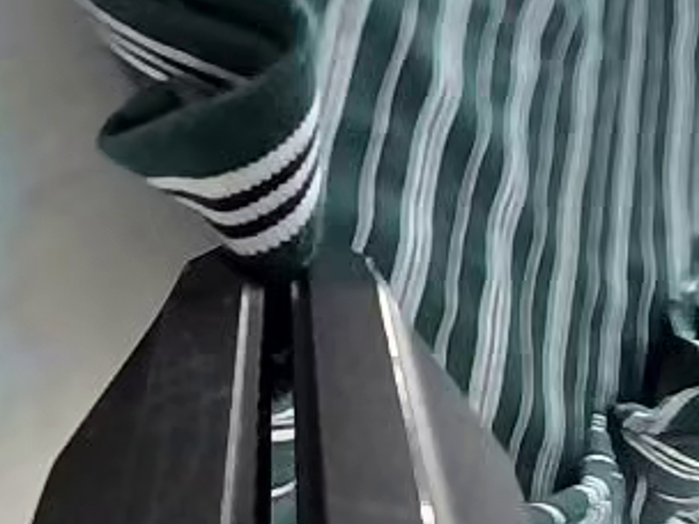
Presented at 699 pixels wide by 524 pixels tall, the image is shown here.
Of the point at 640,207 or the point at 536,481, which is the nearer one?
the point at 536,481

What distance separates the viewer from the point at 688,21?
307 mm

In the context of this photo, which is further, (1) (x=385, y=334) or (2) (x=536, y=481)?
(2) (x=536, y=481)

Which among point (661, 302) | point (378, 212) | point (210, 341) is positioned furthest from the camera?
point (661, 302)

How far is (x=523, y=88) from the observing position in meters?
0.202

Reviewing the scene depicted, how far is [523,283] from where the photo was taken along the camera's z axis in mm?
201

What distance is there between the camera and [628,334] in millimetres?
257

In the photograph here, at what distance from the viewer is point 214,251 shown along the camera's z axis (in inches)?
3.21

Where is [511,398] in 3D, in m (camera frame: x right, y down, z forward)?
(0.043, 0.036, 0.193)

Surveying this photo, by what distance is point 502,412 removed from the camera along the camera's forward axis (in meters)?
0.188

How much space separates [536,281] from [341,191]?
0.281 feet

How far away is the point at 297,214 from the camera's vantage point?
7.6cm

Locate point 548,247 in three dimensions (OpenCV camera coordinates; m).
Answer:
(0.059, -0.005, 0.213)

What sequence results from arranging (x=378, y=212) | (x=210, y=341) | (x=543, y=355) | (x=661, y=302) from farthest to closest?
(x=661, y=302)
(x=543, y=355)
(x=378, y=212)
(x=210, y=341)

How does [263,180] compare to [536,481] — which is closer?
[263,180]

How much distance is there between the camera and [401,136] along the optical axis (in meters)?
0.161

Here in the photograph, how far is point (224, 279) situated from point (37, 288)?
0.137 feet

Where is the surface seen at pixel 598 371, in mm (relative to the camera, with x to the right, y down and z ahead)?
(79, 35, 235)

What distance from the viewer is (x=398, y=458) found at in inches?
2.41

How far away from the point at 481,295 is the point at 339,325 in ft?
0.396

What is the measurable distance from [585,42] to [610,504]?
5.69 inches

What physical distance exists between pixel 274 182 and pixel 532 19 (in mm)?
161

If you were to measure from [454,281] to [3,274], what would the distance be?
0.359 ft
